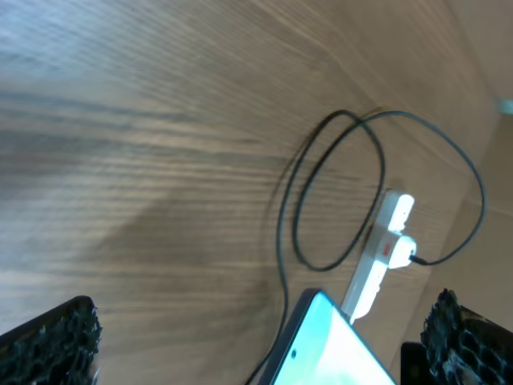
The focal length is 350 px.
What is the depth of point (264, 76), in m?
0.288
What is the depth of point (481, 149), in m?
0.769
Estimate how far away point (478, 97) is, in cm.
64.4
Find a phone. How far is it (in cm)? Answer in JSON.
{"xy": [322, 354], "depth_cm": 17.2}
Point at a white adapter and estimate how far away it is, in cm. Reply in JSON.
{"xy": [390, 246], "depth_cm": 48.9}
